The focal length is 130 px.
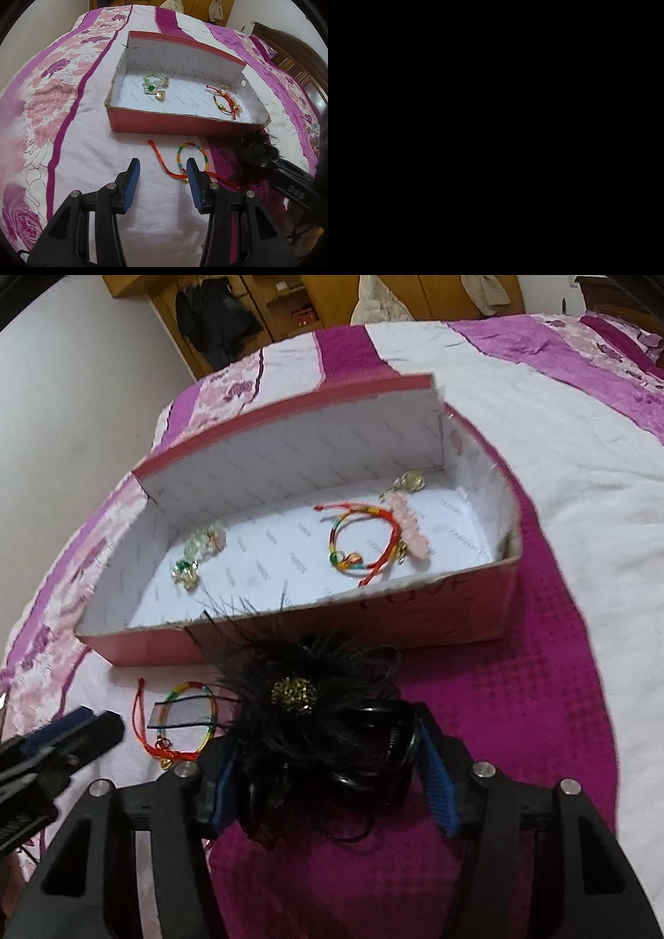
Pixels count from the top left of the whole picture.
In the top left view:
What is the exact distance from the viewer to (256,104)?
0.212 meters

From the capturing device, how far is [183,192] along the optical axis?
0.423 ft

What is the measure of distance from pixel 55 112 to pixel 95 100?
0.250ft

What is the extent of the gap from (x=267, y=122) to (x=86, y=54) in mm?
432

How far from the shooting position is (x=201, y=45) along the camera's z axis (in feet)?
0.645

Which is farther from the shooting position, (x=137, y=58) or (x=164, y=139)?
(x=137, y=58)

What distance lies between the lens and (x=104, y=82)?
19.9 cm

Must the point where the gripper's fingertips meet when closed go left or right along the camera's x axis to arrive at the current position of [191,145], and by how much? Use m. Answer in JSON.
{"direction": "right", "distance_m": 0.040}

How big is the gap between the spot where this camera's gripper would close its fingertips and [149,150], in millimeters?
26

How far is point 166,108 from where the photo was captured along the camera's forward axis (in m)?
0.190

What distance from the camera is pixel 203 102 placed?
21.7 centimetres

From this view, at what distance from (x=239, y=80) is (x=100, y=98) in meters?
0.310

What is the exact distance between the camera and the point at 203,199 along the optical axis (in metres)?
0.065

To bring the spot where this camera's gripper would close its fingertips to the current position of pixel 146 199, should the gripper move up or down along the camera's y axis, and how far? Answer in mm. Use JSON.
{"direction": "down", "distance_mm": 38}

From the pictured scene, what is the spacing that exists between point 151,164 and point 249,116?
0.768ft

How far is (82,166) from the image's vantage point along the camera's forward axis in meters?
0.120

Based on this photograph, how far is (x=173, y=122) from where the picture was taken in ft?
0.455

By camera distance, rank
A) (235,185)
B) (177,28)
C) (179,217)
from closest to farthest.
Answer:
(179,217) < (235,185) < (177,28)

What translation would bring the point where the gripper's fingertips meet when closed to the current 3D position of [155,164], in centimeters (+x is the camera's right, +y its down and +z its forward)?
(-0.7, 0.4, 1.1)

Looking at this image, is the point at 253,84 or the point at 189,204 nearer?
the point at 189,204

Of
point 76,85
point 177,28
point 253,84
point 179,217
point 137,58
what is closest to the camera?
point 179,217

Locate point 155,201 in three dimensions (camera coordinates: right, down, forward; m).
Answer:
(-0.006, 0.075, 0.119)

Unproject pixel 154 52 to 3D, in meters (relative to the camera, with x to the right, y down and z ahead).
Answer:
(-0.015, -0.152, 0.212)

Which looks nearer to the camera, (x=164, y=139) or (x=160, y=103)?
(x=164, y=139)

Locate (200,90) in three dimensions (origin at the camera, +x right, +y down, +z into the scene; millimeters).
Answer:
(77, -82, 237)

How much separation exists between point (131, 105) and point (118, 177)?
0.121 meters

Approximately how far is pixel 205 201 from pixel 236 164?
0.423 feet
